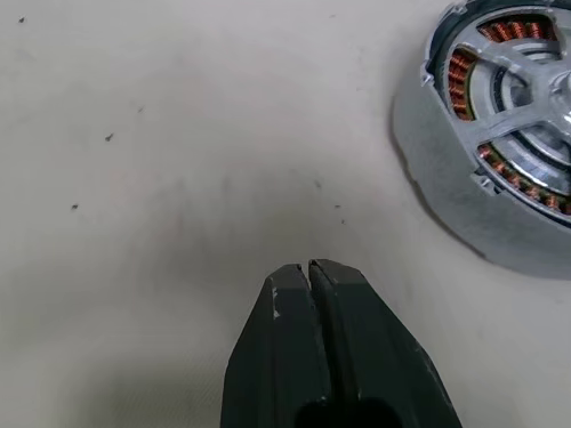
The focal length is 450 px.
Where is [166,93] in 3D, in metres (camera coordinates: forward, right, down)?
(0.134, -0.036, -0.036)

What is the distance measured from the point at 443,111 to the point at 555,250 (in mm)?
46

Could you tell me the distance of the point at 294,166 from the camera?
13.2 cm

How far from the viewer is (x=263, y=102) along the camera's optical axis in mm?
139

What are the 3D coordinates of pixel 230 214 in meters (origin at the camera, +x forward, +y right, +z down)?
(0.121, -0.015, 0.000)

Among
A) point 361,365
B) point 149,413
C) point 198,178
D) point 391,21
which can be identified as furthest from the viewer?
point 391,21

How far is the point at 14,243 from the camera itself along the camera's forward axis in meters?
0.12

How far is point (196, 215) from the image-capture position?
4.66 inches

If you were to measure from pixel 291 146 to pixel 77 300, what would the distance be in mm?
73

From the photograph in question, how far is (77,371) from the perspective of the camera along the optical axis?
0.341 feet

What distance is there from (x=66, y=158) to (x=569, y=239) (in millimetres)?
132

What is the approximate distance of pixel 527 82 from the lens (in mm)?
132

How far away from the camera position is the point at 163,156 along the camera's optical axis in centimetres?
12.4

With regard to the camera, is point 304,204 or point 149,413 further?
point 304,204

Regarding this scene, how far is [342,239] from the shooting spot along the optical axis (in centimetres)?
12.8

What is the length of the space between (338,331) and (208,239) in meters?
0.07

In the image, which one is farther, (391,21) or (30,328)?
(391,21)
